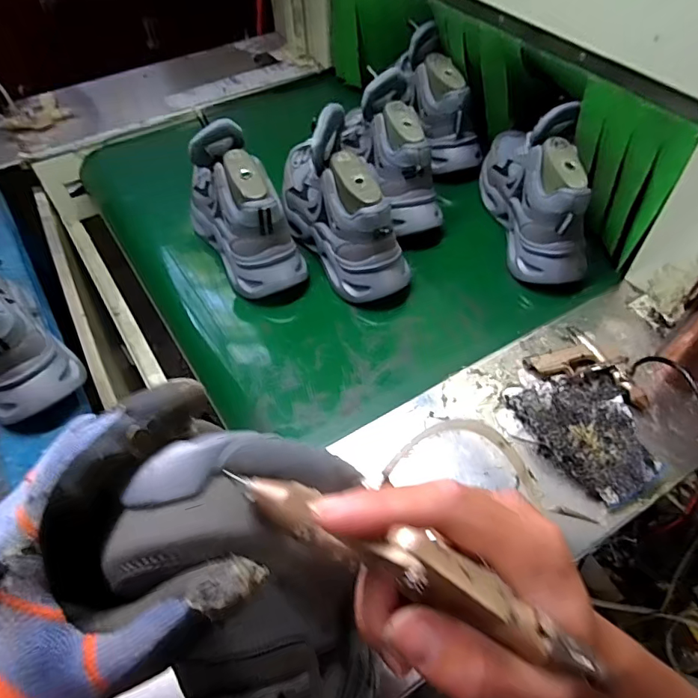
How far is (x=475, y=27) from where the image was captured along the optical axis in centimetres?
77.0

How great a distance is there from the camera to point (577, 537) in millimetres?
446

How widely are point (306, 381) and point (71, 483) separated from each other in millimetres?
453

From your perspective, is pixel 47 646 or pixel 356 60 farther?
pixel 356 60

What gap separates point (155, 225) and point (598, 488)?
2.532 feet

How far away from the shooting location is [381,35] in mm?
970

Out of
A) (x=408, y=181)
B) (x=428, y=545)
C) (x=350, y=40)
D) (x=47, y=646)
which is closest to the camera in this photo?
(x=428, y=545)

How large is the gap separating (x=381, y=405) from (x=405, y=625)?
428 mm

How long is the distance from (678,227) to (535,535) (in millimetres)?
588

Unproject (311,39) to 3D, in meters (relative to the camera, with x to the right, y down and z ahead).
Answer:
(-0.078, -0.660, 1.155)

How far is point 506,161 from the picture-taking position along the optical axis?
778 mm

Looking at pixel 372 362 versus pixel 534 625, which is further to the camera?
pixel 372 362

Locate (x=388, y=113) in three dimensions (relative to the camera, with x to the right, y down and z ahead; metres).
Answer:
(0.059, -0.330, 0.744)

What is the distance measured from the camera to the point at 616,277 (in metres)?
0.705

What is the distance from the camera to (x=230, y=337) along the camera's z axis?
694 millimetres

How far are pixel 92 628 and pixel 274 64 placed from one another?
1244 mm

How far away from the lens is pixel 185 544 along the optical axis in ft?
0.515

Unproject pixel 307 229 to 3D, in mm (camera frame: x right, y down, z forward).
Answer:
(-61, -171, 752)

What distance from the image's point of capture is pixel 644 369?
58.0 centimetres

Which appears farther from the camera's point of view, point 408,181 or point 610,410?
point 408,181

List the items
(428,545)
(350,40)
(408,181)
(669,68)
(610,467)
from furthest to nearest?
(350,40) → (408,181) → (669,68) → (610,467) → (428,545)

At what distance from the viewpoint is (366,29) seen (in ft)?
3.253

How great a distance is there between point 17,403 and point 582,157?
2.561ft
